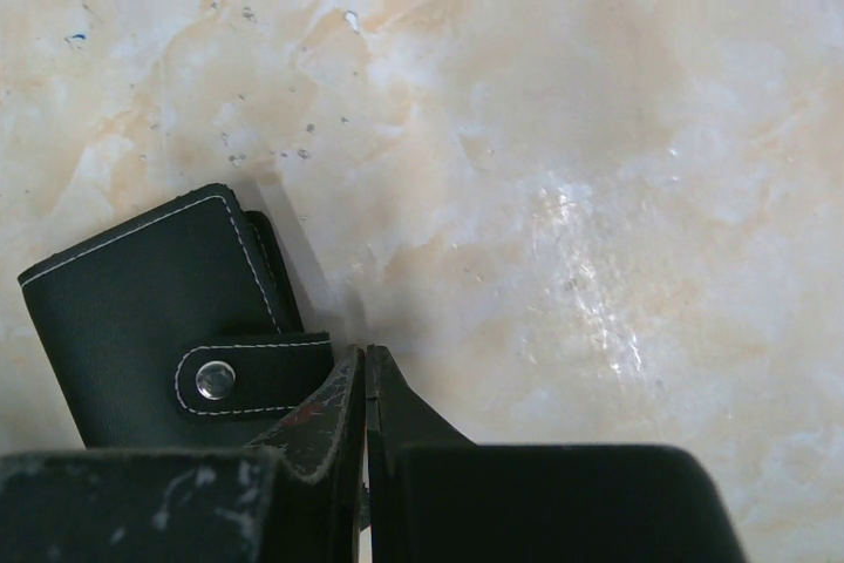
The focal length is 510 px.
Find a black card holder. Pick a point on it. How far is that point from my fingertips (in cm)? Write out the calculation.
Where the fingertips would meet: at (369, 354), depth ≈ 14.9 cm
Black card holder: at (163, 298), depth ≈ 14.7 cm
Forward = object depth - fingertip depth = 14.7 - 14.9 = -0.2 cm
Right of the fingertips ≈ -6.0 cm
Down from the fingertips ≈ -1.6 cm
Straight-line distance = √(forward² + right² + down²) = √((-0.2)² + (-6.0)² + (-1.6)²) = 6.2 cm
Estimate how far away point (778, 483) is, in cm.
14.4
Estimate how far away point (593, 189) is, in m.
0.141
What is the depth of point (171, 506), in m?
0.031
